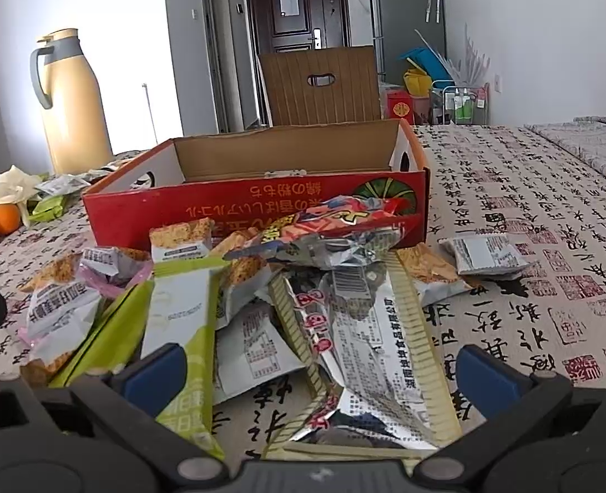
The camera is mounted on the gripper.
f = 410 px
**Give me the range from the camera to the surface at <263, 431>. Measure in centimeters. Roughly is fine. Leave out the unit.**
20

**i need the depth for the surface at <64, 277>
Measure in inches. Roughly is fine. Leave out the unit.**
11

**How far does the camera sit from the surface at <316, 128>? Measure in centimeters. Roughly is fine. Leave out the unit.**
54

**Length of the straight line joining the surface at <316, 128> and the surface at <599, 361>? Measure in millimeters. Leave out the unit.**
439

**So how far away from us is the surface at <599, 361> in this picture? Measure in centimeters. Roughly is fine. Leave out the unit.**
20

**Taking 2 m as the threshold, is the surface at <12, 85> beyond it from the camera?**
yes

